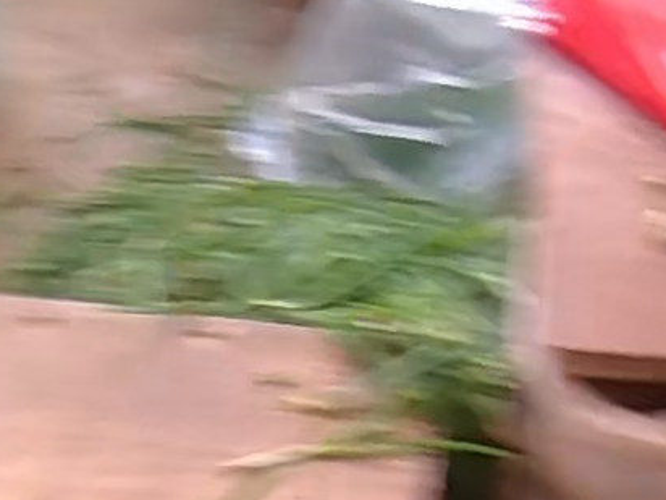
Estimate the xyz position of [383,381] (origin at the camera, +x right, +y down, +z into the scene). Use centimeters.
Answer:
(3.5, 9.0, 70.0)

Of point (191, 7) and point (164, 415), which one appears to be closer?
point (164, 415)

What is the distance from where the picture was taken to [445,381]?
2.261ft

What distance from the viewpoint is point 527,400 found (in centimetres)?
62.1

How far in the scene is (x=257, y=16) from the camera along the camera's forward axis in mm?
1744

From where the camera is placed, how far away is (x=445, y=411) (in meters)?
0.68

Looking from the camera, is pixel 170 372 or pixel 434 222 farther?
pixel 434 222

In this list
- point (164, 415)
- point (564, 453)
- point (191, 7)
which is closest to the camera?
point (564, 453)

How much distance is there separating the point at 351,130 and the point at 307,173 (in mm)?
77

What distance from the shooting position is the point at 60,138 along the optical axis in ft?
4.67

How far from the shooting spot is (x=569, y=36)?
0.83m

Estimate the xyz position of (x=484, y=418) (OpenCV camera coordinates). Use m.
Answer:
(0.098, 0.109, 0.664)

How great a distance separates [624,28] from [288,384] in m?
0.37

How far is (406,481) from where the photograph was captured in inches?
25.49

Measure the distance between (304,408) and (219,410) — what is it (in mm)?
59

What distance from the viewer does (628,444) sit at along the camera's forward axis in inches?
22.57

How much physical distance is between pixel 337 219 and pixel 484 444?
1.259 feet

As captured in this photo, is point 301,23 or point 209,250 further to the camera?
point 301,23

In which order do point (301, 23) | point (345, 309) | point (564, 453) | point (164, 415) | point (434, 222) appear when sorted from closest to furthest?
1. point (564, 453)
2. point (164, 415)
3. point (345, 309)
4. point (434, 222)
5. point (301, 23)

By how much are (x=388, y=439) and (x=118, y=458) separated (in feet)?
0.58

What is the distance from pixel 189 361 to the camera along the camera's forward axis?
0.72m

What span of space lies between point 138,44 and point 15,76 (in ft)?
0.70

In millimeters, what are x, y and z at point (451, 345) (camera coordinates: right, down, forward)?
(81, 65, 702)
